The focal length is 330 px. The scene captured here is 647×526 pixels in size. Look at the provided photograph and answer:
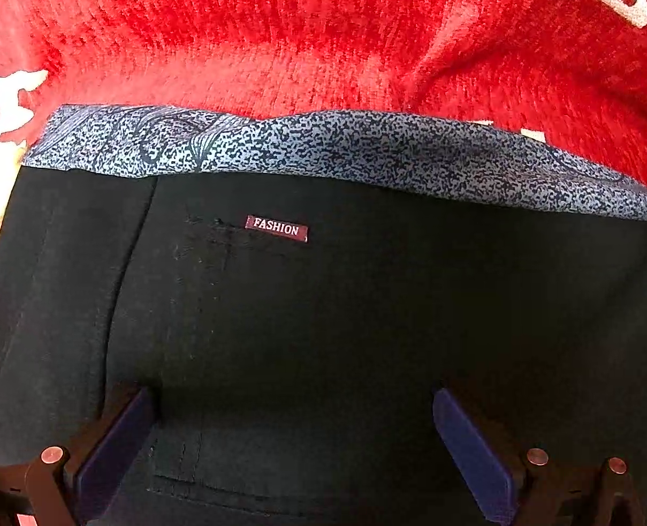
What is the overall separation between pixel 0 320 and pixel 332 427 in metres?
0.173

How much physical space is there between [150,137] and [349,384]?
13.9 centimetres

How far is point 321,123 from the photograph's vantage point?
0.421 ft

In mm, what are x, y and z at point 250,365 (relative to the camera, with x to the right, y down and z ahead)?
(-26, 37, 114)

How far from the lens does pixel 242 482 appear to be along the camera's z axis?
100 mm

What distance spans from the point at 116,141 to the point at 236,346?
11.7 centimetres

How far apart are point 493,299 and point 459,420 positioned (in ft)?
0.188

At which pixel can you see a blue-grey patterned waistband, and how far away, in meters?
[344,149], 0.131 meters

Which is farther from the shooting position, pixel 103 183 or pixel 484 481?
pixel 103 183

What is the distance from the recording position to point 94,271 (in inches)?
4.70

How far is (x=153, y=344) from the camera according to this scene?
0.370ft

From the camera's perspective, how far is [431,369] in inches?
4.57

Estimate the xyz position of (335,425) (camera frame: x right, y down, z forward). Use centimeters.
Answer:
(0.5, 5.8, 10.9)

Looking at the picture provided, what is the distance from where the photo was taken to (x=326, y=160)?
0.134m

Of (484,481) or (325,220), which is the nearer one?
(484,481)

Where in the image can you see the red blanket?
[290, 20]

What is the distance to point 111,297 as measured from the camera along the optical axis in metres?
0.116

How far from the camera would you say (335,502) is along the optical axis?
0.099m
